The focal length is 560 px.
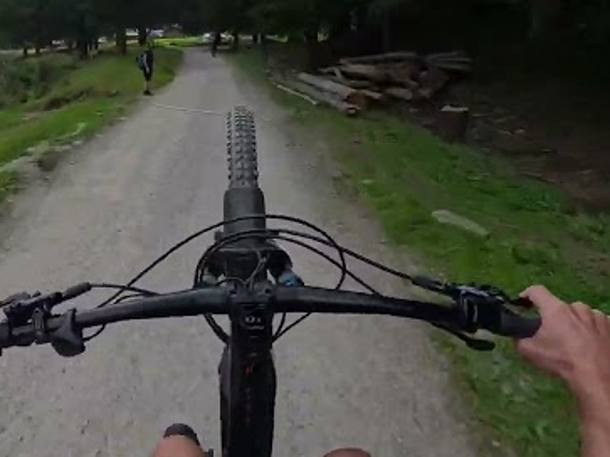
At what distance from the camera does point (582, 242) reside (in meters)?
7.57

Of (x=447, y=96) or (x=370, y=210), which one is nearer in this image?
(x=370, y=210)

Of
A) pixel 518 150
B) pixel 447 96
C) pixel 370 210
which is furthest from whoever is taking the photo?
pixel 447 96

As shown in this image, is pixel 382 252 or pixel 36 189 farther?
pixel 36 189

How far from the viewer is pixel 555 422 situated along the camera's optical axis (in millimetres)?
4145

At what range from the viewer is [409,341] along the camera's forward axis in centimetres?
499

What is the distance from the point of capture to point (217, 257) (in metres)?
2.18

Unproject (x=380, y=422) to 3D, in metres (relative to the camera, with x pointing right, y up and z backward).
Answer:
(0.53, -1.40, -4.09)

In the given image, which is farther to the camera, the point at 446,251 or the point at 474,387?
the point at 446,251

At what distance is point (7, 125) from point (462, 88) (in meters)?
13.4

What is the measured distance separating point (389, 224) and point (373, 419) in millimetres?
3728

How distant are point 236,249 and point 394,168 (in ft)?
26.9

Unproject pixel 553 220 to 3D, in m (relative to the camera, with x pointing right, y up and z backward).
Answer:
(3.32, 0.09, -8.19)

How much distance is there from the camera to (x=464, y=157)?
1132cm

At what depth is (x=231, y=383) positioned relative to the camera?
182 centimetres

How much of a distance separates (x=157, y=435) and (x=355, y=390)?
156 centimetres

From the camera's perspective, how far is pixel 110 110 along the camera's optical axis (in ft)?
48.5

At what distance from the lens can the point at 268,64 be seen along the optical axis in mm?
25209

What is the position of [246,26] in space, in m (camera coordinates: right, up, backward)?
(-3.49, 11.63, -32.58)

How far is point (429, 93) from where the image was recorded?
52.6 ft

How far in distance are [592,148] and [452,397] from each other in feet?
30.2

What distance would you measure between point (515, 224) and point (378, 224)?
1.81m

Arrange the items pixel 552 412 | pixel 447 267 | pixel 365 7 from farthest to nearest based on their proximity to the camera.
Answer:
1. pixel 365 7
2. pixel 447 267
3. pixel 552 412
